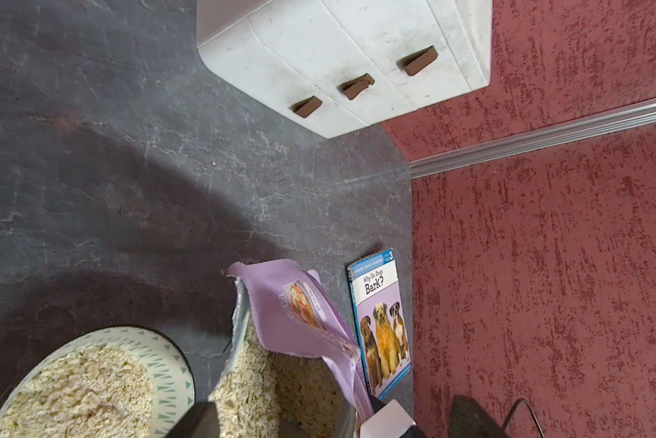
The left-right offset of the bowl at (159,355) with respect to the end effector is 12 centimetres left.
The horizontal and vertical correction to target the white foam drawer box at (343,0) is 1 centimetre right and 11 centimetres up.
